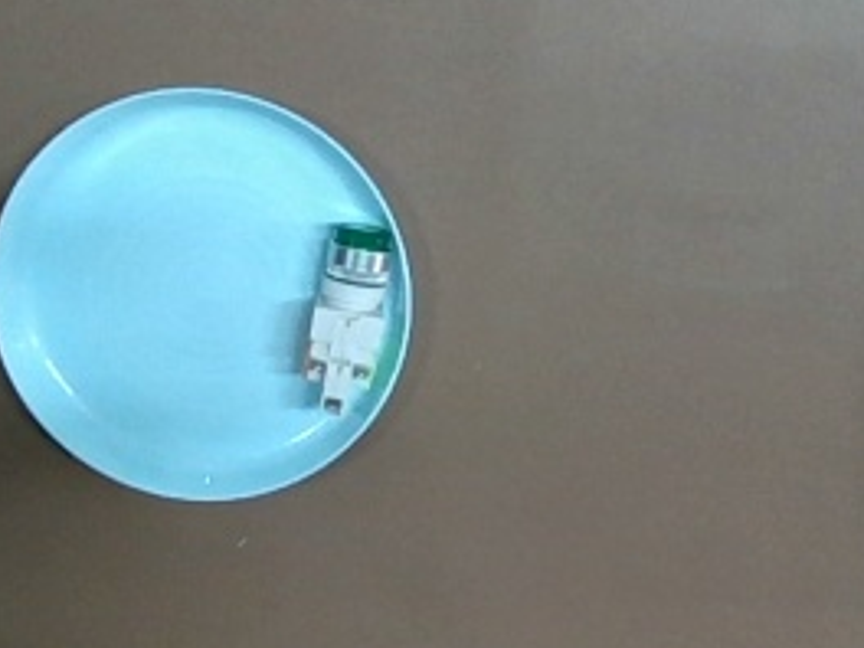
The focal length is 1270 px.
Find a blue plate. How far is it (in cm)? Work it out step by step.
Pixel: (158, 240)
Edges: (199, 90), (199, 499)
Apparent size = 499 - 90 = 409 px
Physical size ≈ 18.3 cm
Distance from the camera = focal length × physical size / apparent size = 1270 × 18.3 / 409 = 56.8 cm
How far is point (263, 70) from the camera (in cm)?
55.0
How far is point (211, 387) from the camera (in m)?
0.578
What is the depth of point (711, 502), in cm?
59.6
